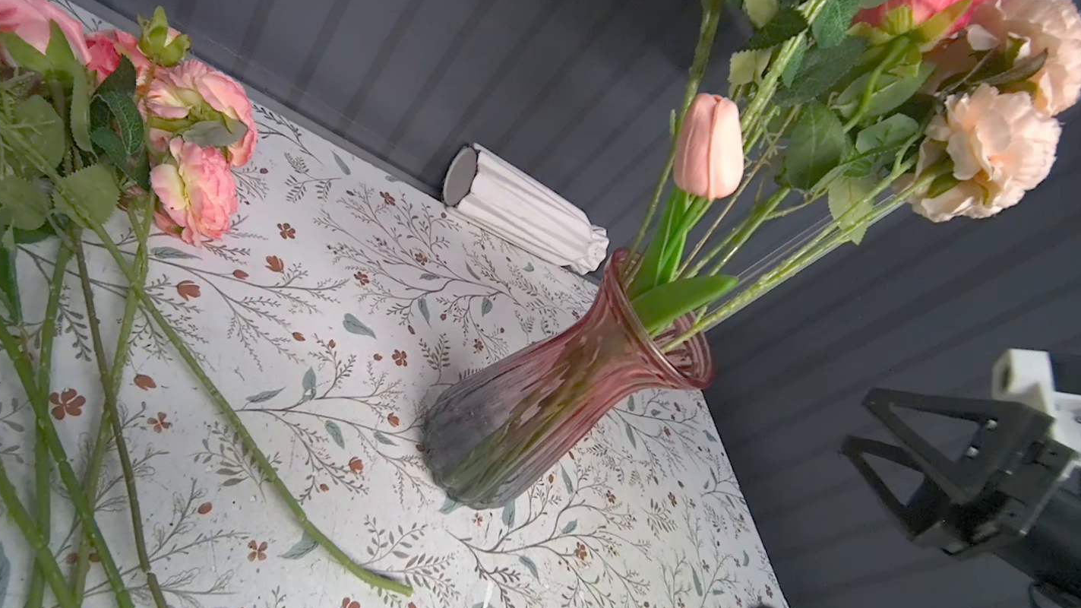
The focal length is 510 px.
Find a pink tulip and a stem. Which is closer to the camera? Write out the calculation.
Pink tulip: at (707, 156), depth ≈ 24.7 cm
Stem: at (64, 254), depth ≈ 30.8 cm
Depths: 24.7 < 30.8
Answer: pink tulip
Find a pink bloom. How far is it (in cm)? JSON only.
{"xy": [191, 178], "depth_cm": 35.3}
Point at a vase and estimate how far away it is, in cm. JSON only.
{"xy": [504, 425], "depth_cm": 36.9}
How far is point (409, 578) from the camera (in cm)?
36.2
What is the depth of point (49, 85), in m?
0.331
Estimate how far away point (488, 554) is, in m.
0.418
